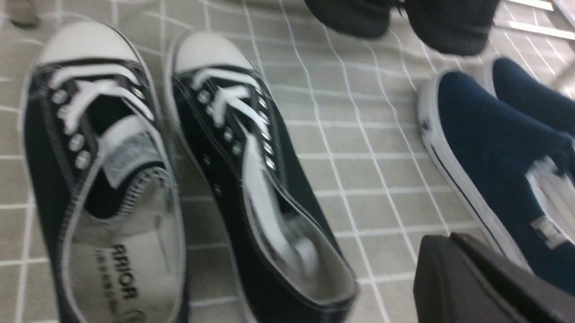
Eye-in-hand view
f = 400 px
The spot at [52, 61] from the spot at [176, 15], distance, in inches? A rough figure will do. 7
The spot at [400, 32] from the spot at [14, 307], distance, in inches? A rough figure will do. 20
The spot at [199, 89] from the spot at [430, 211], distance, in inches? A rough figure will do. 9
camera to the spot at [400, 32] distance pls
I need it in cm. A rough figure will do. 54
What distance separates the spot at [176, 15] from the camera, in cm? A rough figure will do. 42
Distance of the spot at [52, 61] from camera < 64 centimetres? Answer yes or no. Yes
